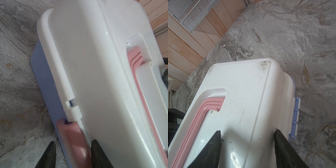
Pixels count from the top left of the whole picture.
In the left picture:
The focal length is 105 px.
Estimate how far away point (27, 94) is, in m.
0.154
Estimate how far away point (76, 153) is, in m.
0.092
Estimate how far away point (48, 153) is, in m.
0.077
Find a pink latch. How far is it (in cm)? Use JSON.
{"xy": [75, 146], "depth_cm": 9.3}
